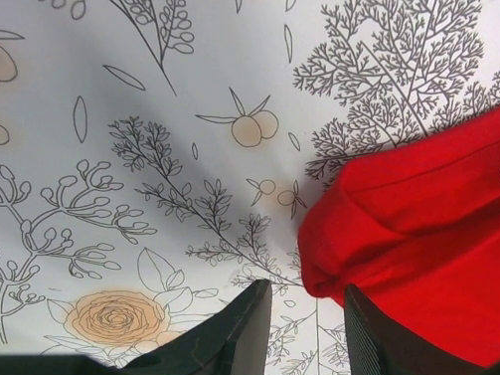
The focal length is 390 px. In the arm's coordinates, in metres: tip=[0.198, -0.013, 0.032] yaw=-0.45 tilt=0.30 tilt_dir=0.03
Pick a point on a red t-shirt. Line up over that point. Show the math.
Red t-shirt: at (416, 226)
Going straight down, the gripper lands at: (295, 264)
Error right in the picture ≈ 0.051 m
Error up in the picture ≈ 0.009 m
Picture right, in the arm's axes = (cos(yaw), sin(yaw)) = (cos(-0.45), sin(-0.45)) = (0.900, -0.435)
Picture up, in the arm's axes = (-sin(yaw), cos(yaw)) = (0.435, 0.900)
Move = error right * picture right + error up * picture up = 0.051 * (0.900, -0.435) + 0.009 * (0.435, 0.900) = (0.050, -0.014) m
New position = tip + move = (0.198, -0.013) + (0.050, -0.014) = (0.248, -0.027) m
Length of the move = sqrt(0.050^2 + (-0.014)^2) = 0.052 m
Lined up already (within 0.02 m)? 0.052 >= 0.02, so no
